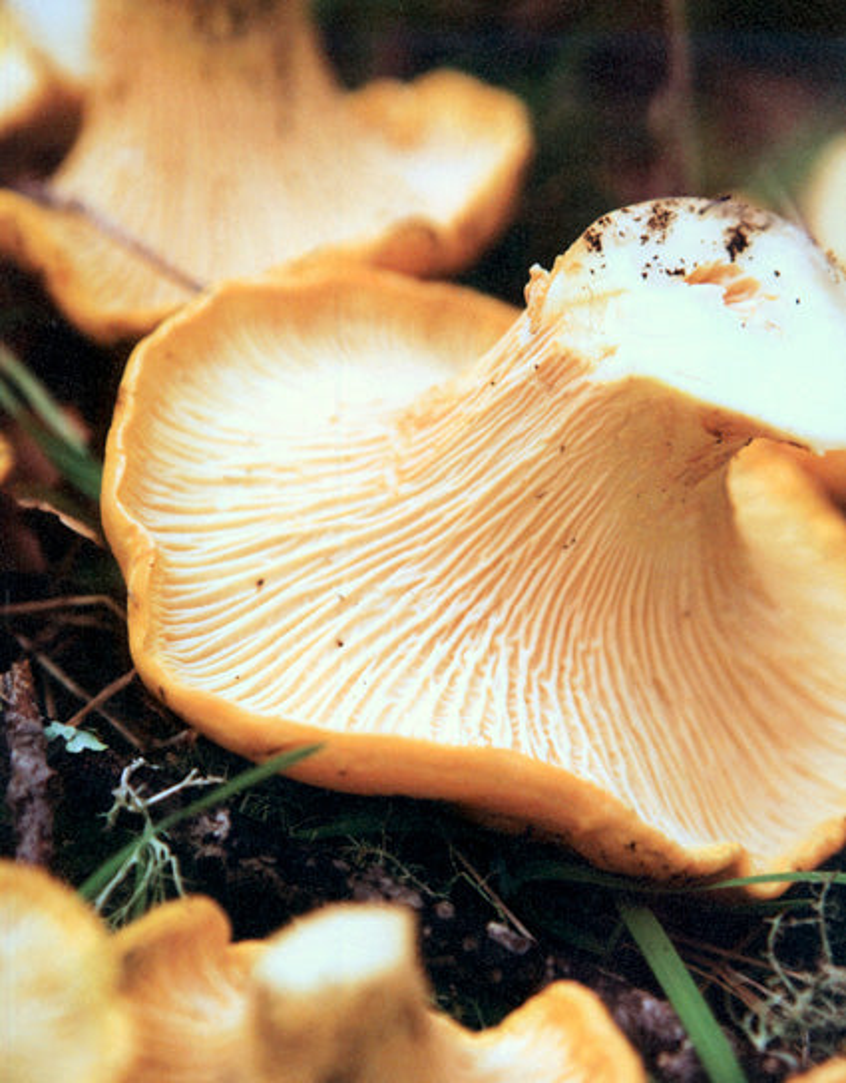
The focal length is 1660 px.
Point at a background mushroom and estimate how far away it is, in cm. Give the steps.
Pixel: (335, 1010)
Opposite edges: (124, 978), (634, 1054)
Size in pixels = √((634 − 124)² + (1054 − 978)²) = 516 px
Real size ≈ 4.5 cm
Distance = focal length × real size / size in pixels = 1660 × 4.5 / 516 = 14.5 cm
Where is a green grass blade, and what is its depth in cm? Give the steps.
Pixel: (188, 813)
Opposite edges: (78, 888), (317, 745)
Size in pixels = √((317 − 78)² + (888 − 745)²) = 279 px
Real size ≈ 2.7 cm
Distance = focal length × real size / size in pixels = 1660 × 2.7 / 279 = 16.1 cm
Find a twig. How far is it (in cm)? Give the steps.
Pixel: (108, 231)
Opposite edges: (18, 184), (204, 287)
Size in pixels = √((204 − 18)² + (287 − 184)²) = 213 px
Real size ≈ 3.1 cm
Distance = focal length × real size / size in pixels = 1660 × 3.1 / 213 = 24.2 cm
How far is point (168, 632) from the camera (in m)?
0.186
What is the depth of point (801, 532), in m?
0.213
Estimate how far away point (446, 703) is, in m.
0.178
